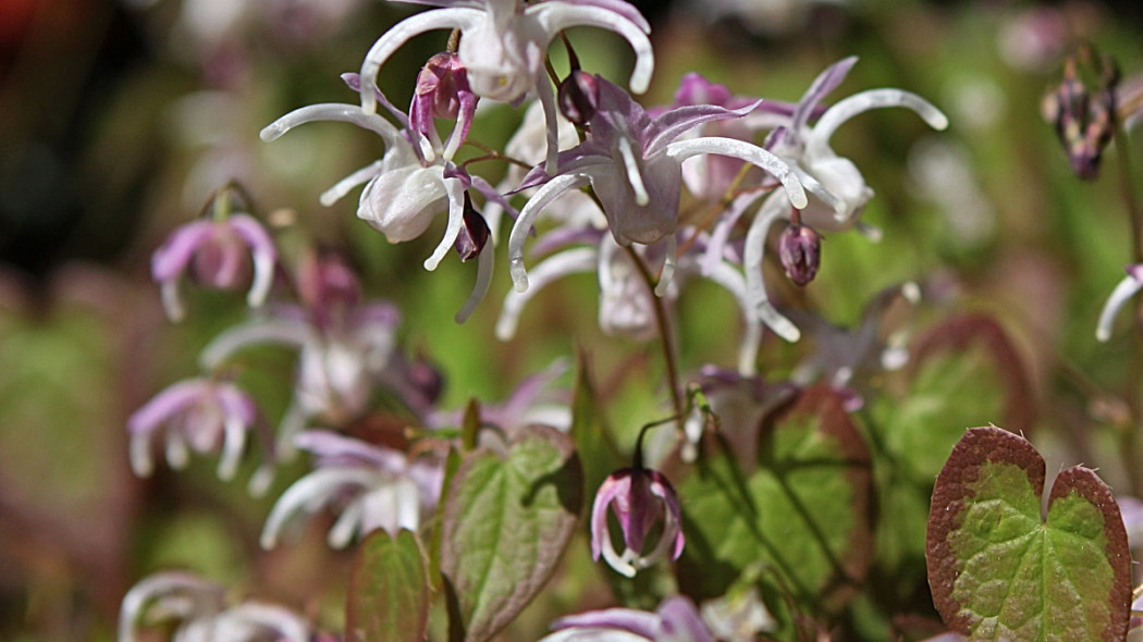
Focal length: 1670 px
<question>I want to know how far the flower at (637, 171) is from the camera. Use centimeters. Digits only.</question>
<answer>20.7</answer>
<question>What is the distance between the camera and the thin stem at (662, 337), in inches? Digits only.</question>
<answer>9.4</answer>
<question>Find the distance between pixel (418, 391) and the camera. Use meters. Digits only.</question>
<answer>0.293</answer>
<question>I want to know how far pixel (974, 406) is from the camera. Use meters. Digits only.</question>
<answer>0.266</answer>
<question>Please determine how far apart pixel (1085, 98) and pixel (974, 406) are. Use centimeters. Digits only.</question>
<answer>5.1</answer>
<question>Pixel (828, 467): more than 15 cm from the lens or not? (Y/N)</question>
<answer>Y</answer>
